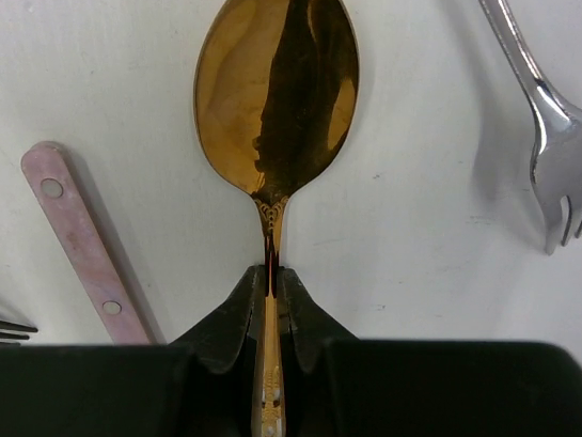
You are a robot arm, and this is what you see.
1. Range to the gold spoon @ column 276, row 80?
Roughly 10.7 cm
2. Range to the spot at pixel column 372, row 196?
Roughly 14.0 cm
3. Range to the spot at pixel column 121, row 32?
Roughly 10.6 cm
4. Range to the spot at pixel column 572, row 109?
Roughly 13.4 cm
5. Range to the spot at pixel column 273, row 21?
Roughly 10.1 cm
